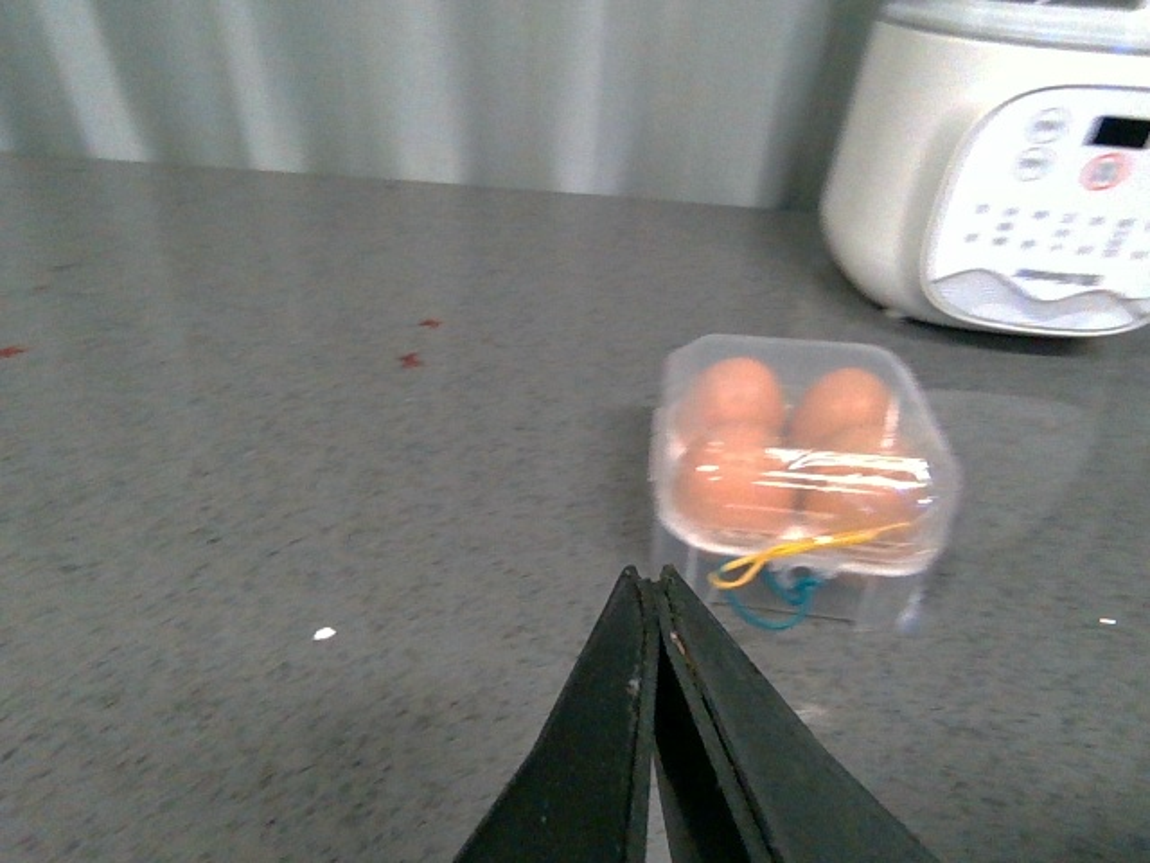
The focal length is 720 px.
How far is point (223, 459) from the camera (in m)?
0.312
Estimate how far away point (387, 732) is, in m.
0.211
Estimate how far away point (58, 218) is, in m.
0.555
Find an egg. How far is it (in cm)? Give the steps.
Position in the image: (845, 400)
Edge pixels: (790, 419), (889, 391)
Span in the image = √((889 - 790)² + (419 - 391)²) = 103 px
Actual span ≈ 3.9 cm
Depth = focal length × actual span / span in the image = 720 × 3.9 / 103 = 27.3 cm
